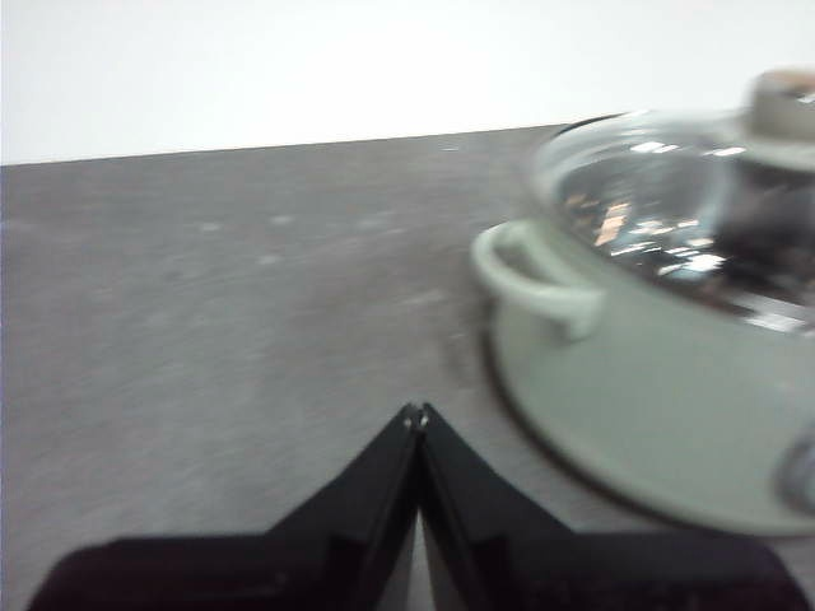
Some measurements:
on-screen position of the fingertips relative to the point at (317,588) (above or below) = above
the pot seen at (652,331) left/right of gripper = right
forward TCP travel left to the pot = 10.6 cm
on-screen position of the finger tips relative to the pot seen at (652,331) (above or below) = below
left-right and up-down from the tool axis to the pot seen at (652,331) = right: 9.7 cm, then down: 2.2 cm
